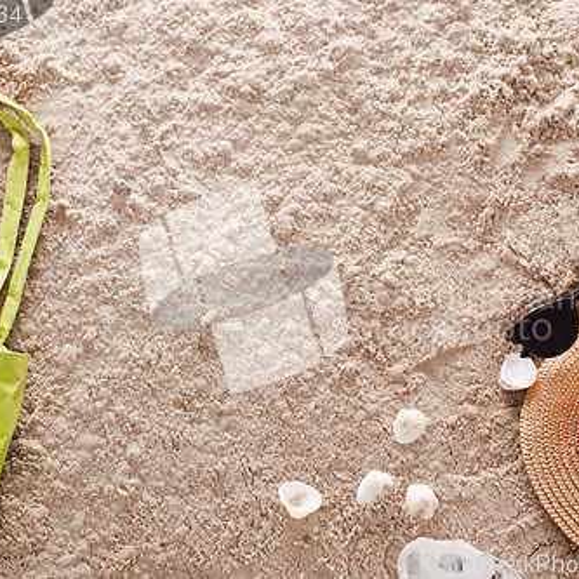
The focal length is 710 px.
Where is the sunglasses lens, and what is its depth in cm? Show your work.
Location: (548, 329)
Edges: (515, 343), (576, 317)
Apparent span = √((576 − 515)² + (343 − 317)²) = 66 px
True span ≈ 6.8 cm
Depth = focal length × true span / apparent span = 710 × 6.8 / 66 = 73.2 cm
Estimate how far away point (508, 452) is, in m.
0.76
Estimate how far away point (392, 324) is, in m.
0.78
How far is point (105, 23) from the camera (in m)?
0.84
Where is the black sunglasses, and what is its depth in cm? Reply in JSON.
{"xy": [565, 317], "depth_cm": 72.8}
